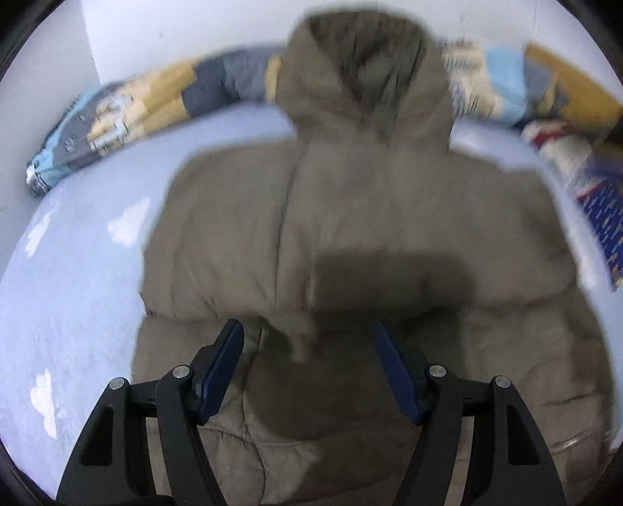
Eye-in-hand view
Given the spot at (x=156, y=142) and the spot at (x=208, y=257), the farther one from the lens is the spot at (x=156, y=142).
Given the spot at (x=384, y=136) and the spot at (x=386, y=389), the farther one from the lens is the spot at (x=384, y=136).
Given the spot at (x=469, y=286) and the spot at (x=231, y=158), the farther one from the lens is the spot at (x=231, y=158).
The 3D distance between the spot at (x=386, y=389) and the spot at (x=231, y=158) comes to 221 millimetres.
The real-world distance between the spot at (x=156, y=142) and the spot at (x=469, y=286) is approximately 557 millimetres.
